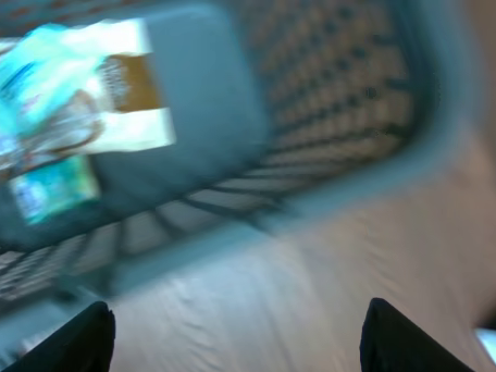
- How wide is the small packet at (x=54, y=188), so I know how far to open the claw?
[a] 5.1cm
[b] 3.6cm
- [a]
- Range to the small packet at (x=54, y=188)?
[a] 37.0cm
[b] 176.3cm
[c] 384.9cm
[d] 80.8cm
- [a]
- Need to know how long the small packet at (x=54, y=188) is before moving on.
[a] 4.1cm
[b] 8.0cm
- [b]
